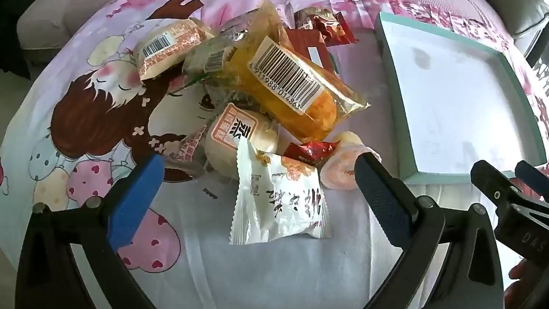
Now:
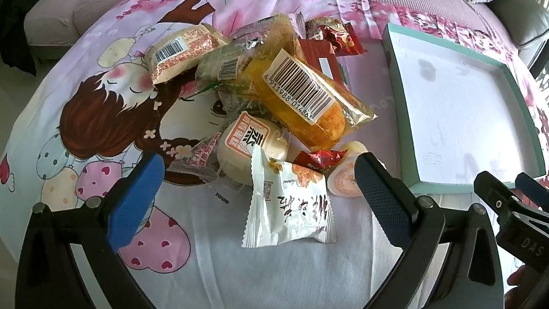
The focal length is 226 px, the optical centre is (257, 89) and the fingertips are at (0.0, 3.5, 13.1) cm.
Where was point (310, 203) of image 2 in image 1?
[302, 197]
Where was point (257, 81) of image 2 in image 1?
[242, 71]
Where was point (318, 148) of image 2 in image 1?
[309, 140]
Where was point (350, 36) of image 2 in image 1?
[340, 25]
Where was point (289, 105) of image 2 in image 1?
[276, 94]
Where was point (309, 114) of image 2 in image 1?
[297, 104]
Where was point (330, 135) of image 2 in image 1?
[321, 125]
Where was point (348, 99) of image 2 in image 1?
[339, 87]
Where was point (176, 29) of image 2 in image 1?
[164, 25]
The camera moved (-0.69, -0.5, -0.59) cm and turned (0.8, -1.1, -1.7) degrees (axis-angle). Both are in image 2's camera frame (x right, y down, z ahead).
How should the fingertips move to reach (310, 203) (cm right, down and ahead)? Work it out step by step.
Same point in image 1: (302, 197)
Lens distortion: too large to triangulate
Depth ≈ 14.0 cm
Right of the camera ≈ 3.7 cm
Down from the camera ≈ 7.9 cm
Offset = (right, down, depth) − fingertips = (3.7, 7.9, 14.0) − (0.0, 3.5, 13.1) = (3.7, 4.4, 0.9) cm
Between the fingers? no
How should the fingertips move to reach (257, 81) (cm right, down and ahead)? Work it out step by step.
Same point in image 1: (242, 71)
Lens distortion: small
Without the rotation = (242, 71) rotated by (-0.8, 1.1, 1.7) degrees = (247, 74)
Shift in x = 247 − 257 = -10 px
Pixels from centre = 247 − 257 = -10 px
Depth = (focal length × move right − pixels from centre × move ahead) / shift = (226 × (-0.69) − (-10) × (-0.59)) / (-10) = (-155.94 − 5.9) / (-10) = -161.84 / (-10) = 16.2 cm
Right of the camera = (x − centre x) × depth / focal length = (257 − 257) × 16.2 / 226 = 0.0 cm
Down from the camera = (y − centre y) × depth / focal length = (81 − 89) × 16.2 / 226 = -0.6 cm
Offset = (right, down, depth) − fingertips = (0.0, -0.6, 16.2) − (0.0, 3.5, 13.1) = (0.0, -4.1, 3.1) cm
Between the fingers? no
